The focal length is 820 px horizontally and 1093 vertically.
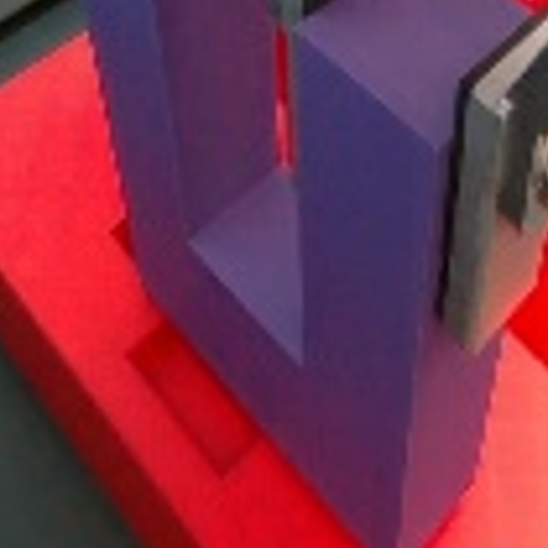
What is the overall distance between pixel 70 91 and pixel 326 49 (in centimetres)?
17.3

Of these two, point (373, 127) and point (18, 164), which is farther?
point (18, 164)

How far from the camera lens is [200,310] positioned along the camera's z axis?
0.208 meters

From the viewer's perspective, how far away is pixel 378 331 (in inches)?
5.79

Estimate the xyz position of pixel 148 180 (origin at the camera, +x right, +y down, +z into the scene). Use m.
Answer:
(-0.030, -0.016, 0.203)

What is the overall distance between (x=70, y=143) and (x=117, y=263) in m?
0.042

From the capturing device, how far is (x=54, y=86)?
0.285 meters

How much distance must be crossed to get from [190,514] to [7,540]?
0.085 meters

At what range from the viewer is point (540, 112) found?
11.0 cm

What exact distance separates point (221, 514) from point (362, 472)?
46 mm

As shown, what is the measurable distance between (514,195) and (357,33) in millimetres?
32

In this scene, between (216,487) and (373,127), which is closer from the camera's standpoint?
(373,127)

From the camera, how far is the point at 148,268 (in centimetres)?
22.5

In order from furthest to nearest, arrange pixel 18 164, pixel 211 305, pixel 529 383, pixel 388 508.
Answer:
pixel 18 164 → pixel 529 383 → pixel 211 305 → pixel 388 508

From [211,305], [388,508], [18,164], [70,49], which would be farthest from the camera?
[70,49]

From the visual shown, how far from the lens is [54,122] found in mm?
276

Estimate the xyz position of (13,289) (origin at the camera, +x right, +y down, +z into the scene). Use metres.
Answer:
(-0.074, 0.004, 0.244)

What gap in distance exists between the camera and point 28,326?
24.9 centimetres

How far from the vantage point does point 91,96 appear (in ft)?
0.927

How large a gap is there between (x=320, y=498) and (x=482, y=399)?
47 millimetres

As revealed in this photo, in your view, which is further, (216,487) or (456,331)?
(216,487)

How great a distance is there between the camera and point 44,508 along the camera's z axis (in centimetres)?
26.5

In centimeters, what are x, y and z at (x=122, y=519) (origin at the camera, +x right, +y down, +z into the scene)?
(-4.8, 5.9, 26.3)
